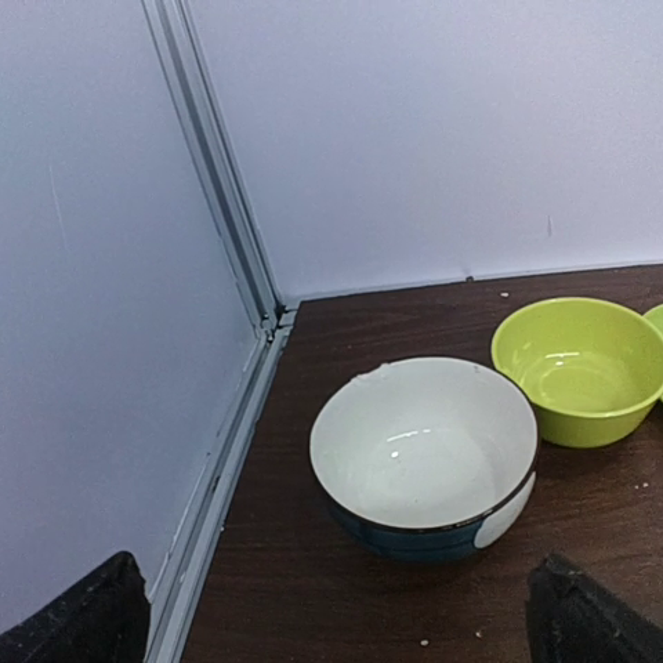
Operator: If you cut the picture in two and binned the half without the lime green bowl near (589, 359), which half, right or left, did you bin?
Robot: left
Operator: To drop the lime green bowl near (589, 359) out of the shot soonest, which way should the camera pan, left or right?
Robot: left
